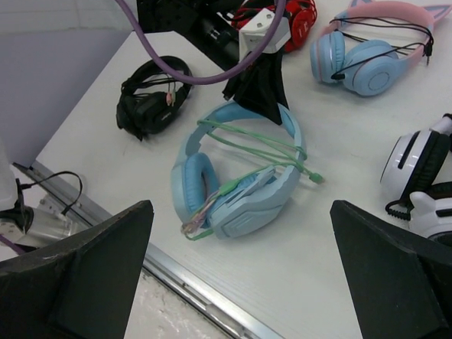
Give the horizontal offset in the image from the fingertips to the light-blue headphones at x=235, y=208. Left: 9 millimeters
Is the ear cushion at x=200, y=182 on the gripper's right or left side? Left
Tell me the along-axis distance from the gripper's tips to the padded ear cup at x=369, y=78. 296 millimeters
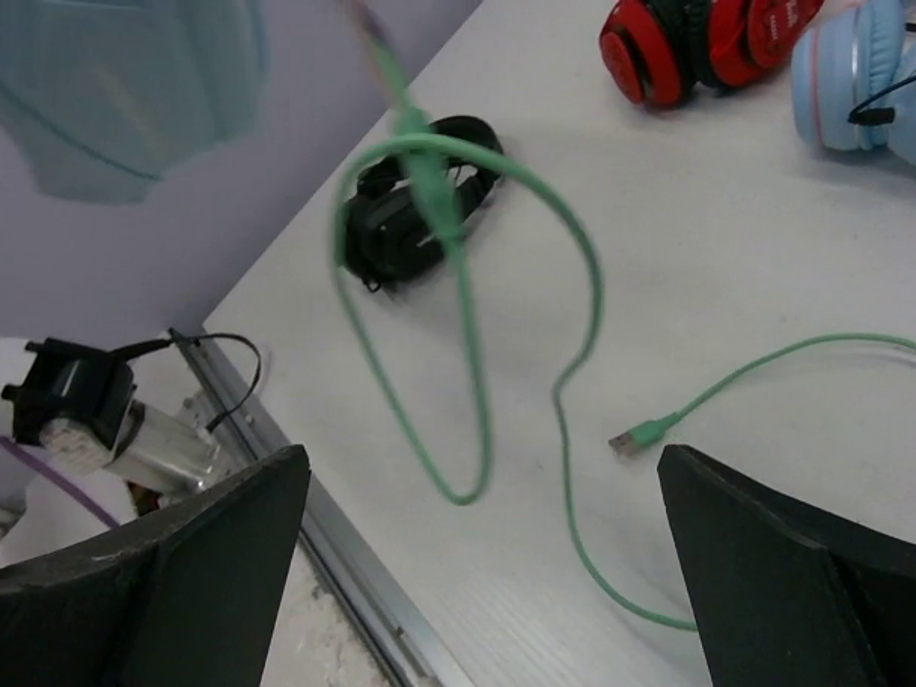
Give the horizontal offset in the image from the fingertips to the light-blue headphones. Right: 202 millimeters
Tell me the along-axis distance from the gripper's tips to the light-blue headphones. 231 millimeters
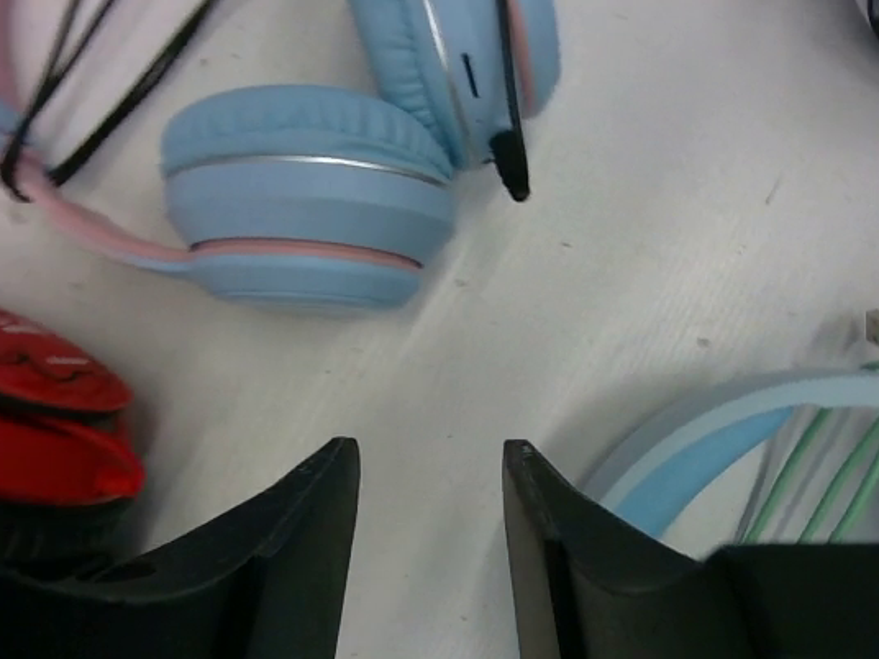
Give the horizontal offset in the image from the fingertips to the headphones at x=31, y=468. Left: 100 millimeters
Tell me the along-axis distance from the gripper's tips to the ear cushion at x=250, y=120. 62 millimeters
